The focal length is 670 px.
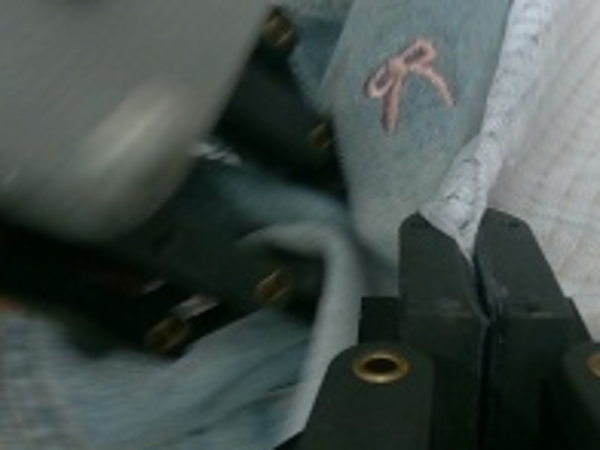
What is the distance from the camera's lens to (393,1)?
11.7cm

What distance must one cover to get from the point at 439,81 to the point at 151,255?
5.6 cm

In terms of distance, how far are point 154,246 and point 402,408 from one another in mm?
64

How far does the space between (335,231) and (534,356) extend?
5.0 cm

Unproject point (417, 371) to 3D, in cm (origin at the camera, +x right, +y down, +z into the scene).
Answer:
(1.2, 1.5, 6.7)

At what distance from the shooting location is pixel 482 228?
0.095m

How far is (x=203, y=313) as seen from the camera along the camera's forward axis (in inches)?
4.39

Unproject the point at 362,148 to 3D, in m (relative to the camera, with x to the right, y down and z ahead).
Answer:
(0.011, -0.013, 0.113)

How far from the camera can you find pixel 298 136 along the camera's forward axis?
0.110 m

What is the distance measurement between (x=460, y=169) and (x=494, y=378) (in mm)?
38

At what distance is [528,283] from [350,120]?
0.161 ft

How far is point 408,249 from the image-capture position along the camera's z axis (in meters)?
0.089

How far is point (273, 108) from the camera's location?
0.345 ft

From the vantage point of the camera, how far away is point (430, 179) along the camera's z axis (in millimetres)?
108

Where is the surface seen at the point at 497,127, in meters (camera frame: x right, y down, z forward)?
(0.033, -0.016, 0.106)

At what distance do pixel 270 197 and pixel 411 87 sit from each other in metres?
0.032

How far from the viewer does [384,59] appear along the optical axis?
0.114 meters

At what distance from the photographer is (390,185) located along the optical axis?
0.109m
